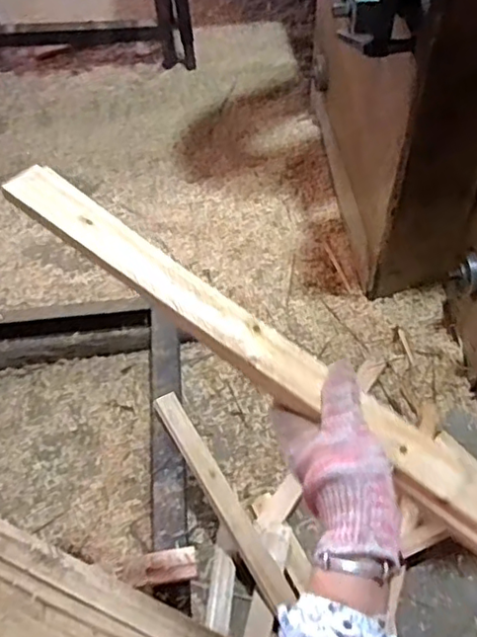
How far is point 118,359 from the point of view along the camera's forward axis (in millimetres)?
1284

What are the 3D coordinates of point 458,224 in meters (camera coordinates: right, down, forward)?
(0.419, -0.179, 1.114)

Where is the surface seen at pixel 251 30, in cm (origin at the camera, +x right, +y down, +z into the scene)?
(4.6, -98.9, 199.8)

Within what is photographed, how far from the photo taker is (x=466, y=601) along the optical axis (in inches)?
39.19

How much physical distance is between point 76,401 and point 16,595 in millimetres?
434

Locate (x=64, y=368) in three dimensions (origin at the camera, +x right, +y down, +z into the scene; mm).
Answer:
(-357, 100, 1282)

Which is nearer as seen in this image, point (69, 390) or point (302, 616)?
point (302, 616)

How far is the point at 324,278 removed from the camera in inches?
55.09

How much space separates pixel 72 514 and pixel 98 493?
0.175ft

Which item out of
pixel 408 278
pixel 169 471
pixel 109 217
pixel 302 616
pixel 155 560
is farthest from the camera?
pixel 408 278

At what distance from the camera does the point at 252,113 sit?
68.29 inches

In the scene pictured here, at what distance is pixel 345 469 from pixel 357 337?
88.1cm

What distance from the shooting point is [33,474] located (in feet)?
3.82

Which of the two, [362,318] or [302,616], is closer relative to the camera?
[302,616]

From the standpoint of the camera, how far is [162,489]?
99.7cm

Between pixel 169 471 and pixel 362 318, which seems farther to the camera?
pixel 362 318

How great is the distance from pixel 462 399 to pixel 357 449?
0.85m

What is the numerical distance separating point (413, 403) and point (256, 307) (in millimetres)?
396

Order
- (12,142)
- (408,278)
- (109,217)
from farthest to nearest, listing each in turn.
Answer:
(12,142) > (408,278) > (109,217)

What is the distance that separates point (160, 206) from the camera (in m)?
1.55

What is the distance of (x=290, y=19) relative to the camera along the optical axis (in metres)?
2.04

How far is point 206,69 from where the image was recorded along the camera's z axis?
1877 mm
